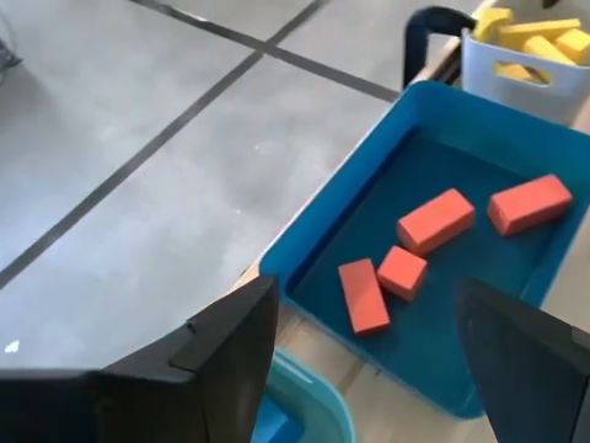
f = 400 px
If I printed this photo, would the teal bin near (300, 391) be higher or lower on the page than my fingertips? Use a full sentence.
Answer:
The teal bin near (300, 391) is lower in the photo.
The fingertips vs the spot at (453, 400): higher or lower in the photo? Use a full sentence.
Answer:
In the photo, the fingertips appear higher than the spot at (453, 400).
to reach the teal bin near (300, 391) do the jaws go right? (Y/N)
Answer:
N
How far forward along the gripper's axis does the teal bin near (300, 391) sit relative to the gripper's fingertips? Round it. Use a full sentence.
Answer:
The approach-axis offset between the TCP and the teal bin near (300, 391) is 15cm.
